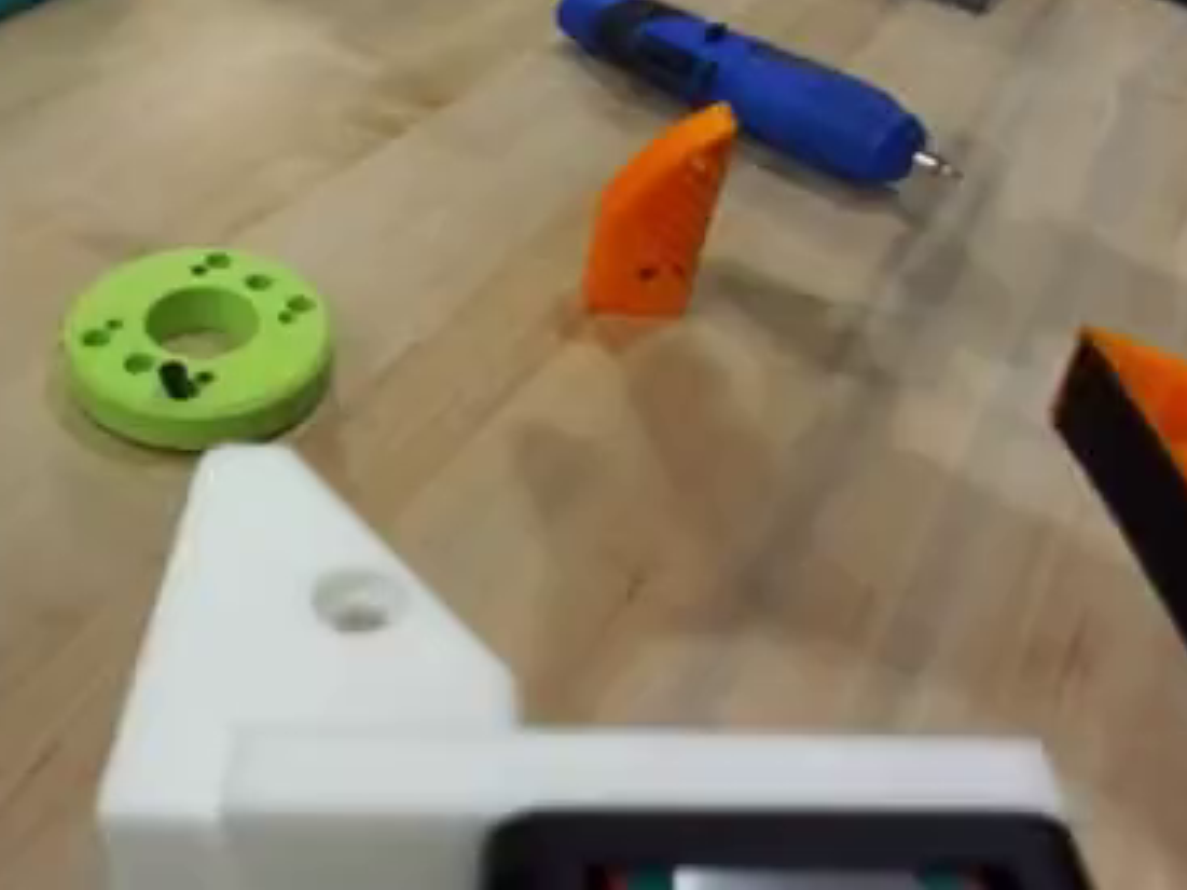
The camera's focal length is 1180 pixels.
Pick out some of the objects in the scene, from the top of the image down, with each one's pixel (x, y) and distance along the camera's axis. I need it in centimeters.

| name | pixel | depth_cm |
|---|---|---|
| orange plastic part | [654, 218] | 43.6 |
| green round disc | [179, 347] | 41.2 |

